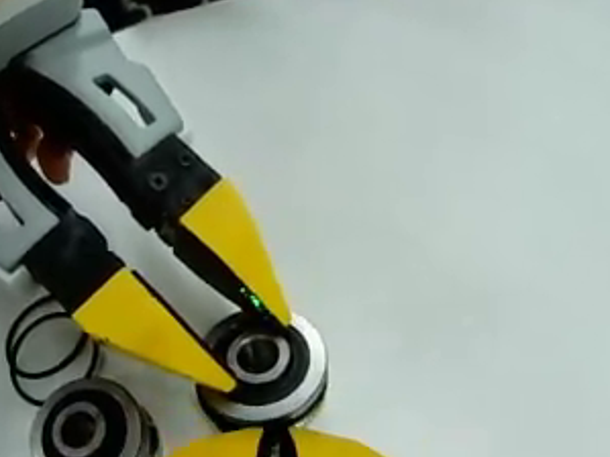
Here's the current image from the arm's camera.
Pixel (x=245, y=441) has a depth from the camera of 9.5 cm.
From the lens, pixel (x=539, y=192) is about 20.4 cm away.
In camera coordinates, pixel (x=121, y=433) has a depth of 11.1 cm.
